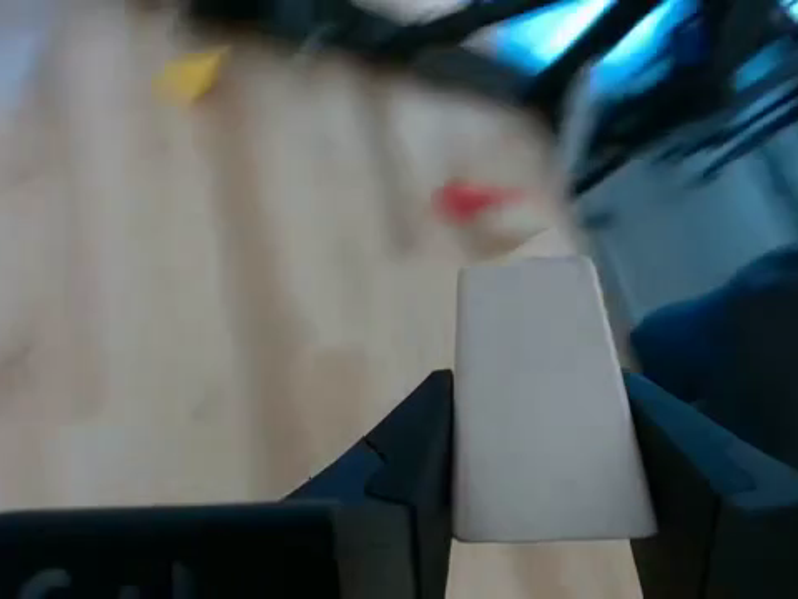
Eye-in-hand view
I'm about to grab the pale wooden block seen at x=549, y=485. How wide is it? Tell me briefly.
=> 29 millimetres or so.
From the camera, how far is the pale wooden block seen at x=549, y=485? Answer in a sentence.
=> I'd say 80 millimetres.
